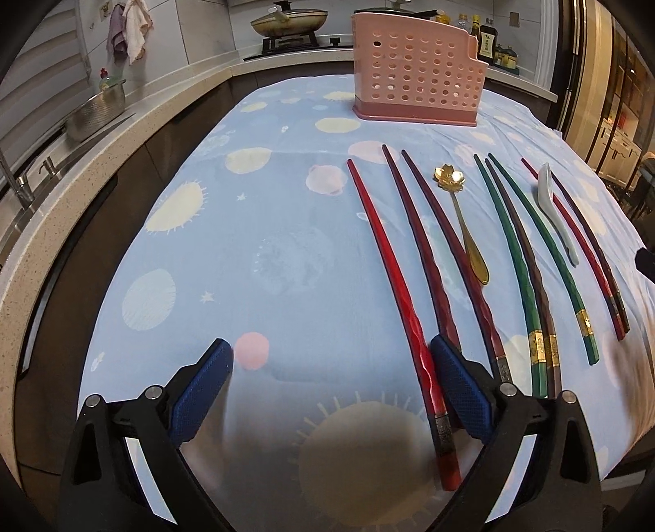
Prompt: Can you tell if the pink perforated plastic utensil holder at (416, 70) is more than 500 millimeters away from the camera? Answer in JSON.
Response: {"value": false}

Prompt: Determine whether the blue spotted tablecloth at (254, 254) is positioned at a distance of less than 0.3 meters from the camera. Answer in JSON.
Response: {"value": true}

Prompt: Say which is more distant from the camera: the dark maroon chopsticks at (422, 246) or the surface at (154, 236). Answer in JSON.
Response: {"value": "surface at (154, 236)"}

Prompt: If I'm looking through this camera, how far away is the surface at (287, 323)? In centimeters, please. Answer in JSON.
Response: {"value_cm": 12.4}

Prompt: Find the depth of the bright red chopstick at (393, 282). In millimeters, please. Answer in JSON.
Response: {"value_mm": 133}

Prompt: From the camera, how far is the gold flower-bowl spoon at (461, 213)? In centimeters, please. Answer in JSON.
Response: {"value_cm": 16.5}

